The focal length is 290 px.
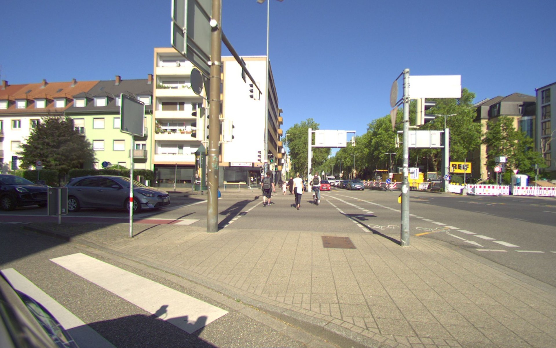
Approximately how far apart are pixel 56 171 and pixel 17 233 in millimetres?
31432

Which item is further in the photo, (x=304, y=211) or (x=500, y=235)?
(x=304, y=211)

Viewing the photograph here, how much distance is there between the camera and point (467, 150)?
53.7 metres

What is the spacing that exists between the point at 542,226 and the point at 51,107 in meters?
53.6

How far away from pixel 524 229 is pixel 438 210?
4.56 m

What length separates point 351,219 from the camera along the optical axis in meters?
9.85

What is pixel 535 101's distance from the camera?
183 feet

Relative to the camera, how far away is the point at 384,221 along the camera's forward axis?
9380 millimetres

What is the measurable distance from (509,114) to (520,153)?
634 inches

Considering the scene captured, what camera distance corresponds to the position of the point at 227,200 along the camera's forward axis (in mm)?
18403

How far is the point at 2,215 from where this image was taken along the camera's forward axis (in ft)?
35.4

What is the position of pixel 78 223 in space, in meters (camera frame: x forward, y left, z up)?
(8.17, 5.53, -1.39)

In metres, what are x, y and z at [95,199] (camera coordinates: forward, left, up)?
(11.45, 7.04, -1.02)

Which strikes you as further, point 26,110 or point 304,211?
point 26,110

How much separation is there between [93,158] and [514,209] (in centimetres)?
4501

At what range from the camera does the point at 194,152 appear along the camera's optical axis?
1531 inches

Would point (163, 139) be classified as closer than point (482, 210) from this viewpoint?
No

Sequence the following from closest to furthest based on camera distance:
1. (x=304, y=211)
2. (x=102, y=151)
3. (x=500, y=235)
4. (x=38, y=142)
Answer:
(x=500, y=235), (x=304, y=211), (x=38, y=142), (x=102, y=151)

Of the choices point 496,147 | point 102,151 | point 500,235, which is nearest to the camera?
point 500,235

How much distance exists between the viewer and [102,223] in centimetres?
847

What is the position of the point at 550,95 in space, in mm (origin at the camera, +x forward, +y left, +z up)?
(50459, -48441, 13144)

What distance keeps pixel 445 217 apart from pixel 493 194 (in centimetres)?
2376

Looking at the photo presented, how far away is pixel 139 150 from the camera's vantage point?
38235mm
